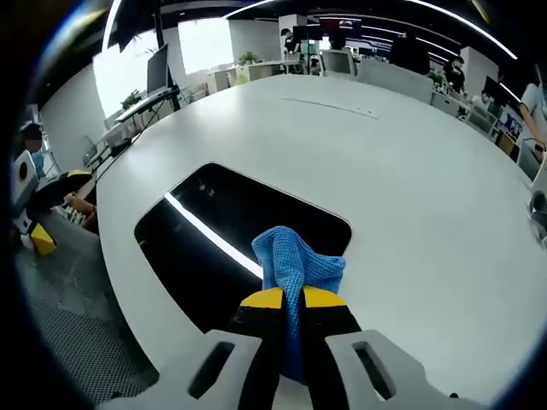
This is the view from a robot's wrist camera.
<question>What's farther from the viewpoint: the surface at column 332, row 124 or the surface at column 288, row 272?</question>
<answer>surface at column 332, row 124</answer>
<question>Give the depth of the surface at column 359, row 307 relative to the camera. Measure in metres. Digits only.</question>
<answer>0.115</answer>
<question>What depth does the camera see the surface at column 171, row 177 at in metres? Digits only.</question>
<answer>0.250</answer>
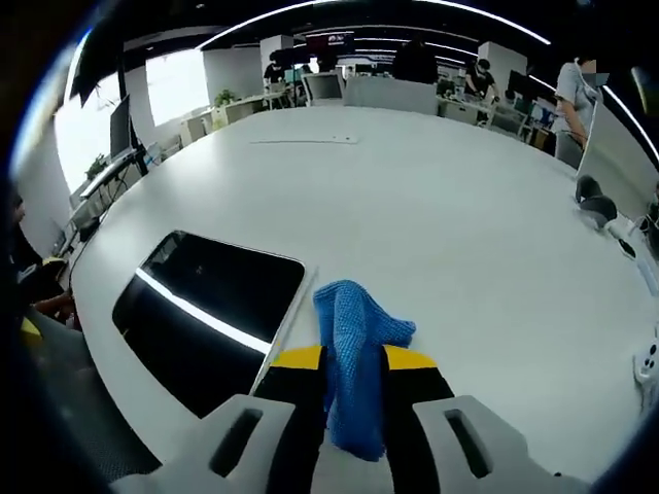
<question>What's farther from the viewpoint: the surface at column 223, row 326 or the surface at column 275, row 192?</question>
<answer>surface at column 275, row 192</answer>
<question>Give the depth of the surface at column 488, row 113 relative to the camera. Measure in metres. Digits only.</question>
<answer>1.670</answer>
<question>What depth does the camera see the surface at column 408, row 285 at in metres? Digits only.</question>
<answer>0.171</answer>
